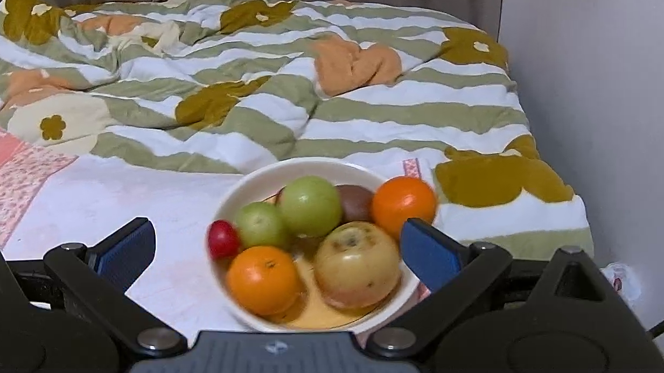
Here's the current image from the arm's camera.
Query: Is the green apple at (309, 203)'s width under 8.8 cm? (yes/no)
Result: yes
